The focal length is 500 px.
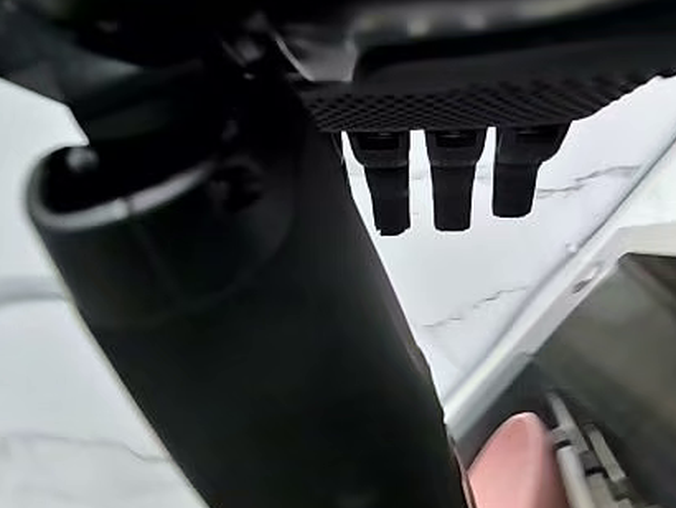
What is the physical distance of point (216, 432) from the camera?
64mm

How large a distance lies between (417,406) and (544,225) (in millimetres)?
436

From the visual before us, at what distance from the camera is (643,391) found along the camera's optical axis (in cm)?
28.8

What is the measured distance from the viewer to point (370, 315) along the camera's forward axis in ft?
0.214

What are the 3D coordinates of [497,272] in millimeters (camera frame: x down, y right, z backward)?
(19, 157, -476)

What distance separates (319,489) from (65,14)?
0.204 feet

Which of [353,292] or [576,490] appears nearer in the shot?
[353,292]

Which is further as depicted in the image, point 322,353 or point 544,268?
point 544,268

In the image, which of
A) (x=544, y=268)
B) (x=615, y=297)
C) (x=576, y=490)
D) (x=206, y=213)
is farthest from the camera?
(x=544, y=268)

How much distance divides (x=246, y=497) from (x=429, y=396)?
29 millimetres

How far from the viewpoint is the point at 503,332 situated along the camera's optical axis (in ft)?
1.556

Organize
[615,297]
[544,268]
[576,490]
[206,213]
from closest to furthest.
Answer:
[206,213] < [576,490] < [615,297] < [544,268]

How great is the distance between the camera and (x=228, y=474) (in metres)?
0.067

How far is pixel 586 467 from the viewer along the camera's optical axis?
0.196 meters

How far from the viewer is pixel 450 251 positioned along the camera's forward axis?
48.6 cm

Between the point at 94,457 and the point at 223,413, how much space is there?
0.589 m

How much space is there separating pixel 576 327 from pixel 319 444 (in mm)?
287

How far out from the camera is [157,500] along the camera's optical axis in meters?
0.555

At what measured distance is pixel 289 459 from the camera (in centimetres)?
6.6

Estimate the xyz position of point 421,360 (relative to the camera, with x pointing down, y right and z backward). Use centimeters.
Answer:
(1.8, 1.4, -8.3)

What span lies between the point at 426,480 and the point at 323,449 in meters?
0.020

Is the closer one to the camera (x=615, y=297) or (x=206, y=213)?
(x=206, y=213)

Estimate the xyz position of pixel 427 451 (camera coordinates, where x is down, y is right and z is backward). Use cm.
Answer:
(3.0, 1.4, -7.5)
